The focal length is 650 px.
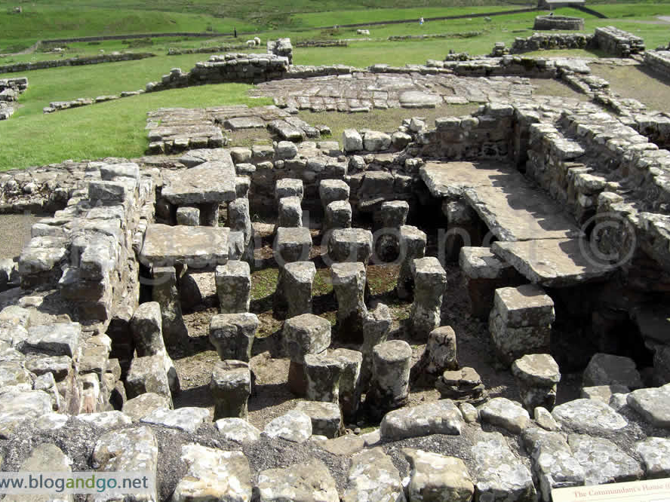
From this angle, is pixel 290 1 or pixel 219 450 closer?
pixel 219 450

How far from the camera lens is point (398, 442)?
5031 mm

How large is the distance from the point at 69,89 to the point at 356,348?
18.2 meters

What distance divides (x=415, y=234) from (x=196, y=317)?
11.6 ft

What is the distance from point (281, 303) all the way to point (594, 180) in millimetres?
4944

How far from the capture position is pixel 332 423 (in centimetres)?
594

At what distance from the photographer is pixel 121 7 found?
6890cm

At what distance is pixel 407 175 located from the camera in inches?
494

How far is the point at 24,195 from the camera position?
1176 cm

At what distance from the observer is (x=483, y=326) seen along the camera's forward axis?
30.4ft

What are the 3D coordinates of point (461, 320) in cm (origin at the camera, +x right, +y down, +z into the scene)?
(184, 101, 947)

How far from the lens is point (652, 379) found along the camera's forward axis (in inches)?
304

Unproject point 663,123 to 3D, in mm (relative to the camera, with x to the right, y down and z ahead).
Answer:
(6039, -2350, 11985)

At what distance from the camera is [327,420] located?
591cm

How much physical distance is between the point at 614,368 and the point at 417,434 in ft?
12.1

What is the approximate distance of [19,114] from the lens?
20.2 m

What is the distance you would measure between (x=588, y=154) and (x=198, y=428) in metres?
8.26

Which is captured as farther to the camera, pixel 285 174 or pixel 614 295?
pixel 285 174

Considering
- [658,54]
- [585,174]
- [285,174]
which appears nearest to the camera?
[585,174]

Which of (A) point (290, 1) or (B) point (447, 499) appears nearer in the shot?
(B) point (447, 499)

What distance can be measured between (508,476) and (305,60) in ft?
69.1

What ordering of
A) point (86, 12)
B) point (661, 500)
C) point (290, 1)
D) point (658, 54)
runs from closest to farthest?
point (661, 500)
point (658, 54)
point (86, 12)
point (290, 1)

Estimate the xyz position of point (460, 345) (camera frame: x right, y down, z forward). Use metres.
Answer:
(1.71, 1.29, 8.88)
